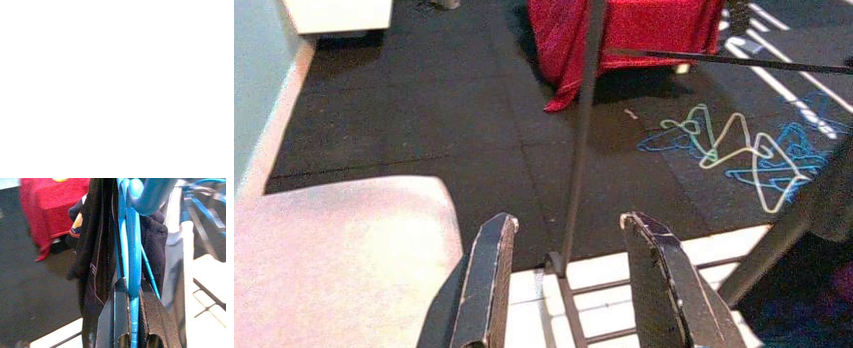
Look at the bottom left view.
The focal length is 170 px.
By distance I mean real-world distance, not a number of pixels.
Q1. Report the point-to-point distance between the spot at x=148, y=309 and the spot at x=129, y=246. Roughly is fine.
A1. ~3 cm

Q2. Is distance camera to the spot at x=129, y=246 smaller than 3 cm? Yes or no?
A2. No

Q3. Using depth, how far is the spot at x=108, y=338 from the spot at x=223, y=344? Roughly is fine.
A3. ~102 cm

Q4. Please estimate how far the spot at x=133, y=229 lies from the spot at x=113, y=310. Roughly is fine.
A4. ~4 cm

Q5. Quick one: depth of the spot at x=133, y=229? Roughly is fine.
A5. ~7 cm

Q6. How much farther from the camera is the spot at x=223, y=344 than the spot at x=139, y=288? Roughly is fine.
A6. ~75 cm

